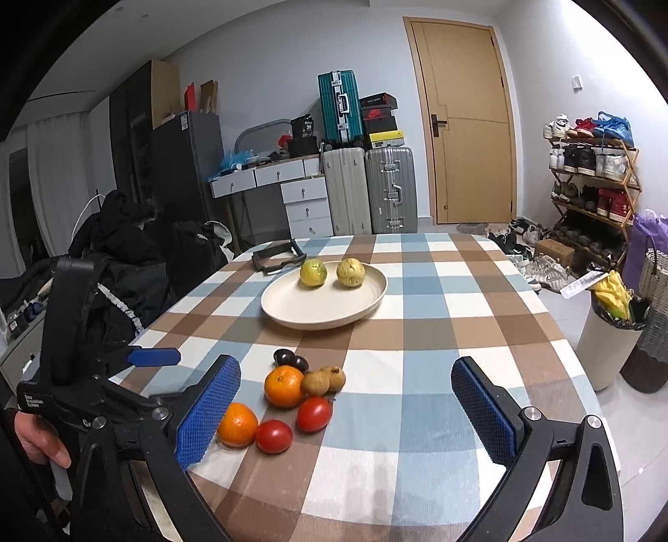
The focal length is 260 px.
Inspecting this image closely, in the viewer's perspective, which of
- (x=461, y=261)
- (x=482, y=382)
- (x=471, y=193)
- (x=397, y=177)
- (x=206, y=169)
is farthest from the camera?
(x=471, y=193)

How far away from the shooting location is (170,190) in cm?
194.7

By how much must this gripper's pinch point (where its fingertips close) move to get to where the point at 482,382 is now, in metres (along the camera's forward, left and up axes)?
(-0.047, -0.049, 0.001)

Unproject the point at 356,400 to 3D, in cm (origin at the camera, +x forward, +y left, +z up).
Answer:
(23.2, -1.0, -10.8)

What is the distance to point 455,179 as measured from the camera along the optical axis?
86.09 inches

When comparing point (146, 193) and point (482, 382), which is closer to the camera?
point (482, 382)

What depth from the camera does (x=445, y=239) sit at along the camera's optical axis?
596mm

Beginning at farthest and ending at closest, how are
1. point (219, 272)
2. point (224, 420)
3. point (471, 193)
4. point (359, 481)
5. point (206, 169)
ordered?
1. point (471, 193)
2. point (206, 169)
3. point (219, 272)
4. point (224, 420)
5. point (359, 481)

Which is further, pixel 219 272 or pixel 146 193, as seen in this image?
pixel 146 193

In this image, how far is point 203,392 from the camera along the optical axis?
76 mm

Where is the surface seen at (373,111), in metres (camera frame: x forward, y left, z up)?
(1.693, -0.216, 1.417)

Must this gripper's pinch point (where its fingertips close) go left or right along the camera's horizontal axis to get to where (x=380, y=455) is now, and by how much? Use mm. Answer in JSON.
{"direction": "right", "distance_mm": 26}

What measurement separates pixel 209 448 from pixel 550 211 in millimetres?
2579

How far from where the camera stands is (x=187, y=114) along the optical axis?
62.20 inches

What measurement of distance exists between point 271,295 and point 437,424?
0.318m

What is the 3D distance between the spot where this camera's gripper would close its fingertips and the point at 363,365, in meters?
0.152

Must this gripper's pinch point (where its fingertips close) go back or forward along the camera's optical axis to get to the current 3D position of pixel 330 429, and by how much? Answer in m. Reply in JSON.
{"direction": "forward", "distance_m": 0.075}

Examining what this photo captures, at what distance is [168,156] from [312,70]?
161.7cm

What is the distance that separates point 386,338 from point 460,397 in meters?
0.212

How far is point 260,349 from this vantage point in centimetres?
31.7

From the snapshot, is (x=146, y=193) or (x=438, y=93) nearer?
(x=438, y=93)

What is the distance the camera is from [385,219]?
189.5 cm

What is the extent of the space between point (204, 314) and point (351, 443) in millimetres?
366

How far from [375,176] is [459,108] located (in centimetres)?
126.4

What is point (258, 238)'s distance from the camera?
2590 millimetres

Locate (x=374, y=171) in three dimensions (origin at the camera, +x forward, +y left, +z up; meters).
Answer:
(1.756, -0.209, 0.866)

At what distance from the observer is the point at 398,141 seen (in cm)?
174.1
